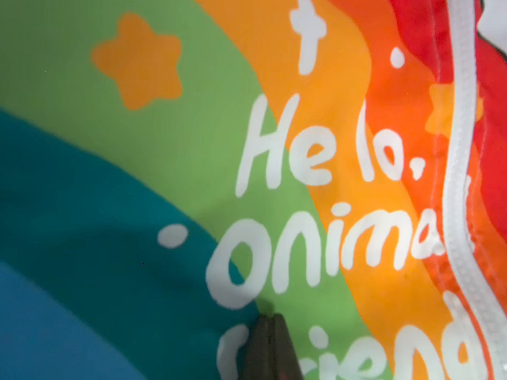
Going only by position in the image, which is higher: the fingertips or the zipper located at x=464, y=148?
The zipper located at x=464, y=148.
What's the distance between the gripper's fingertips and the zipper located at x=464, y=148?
3.9 inches.
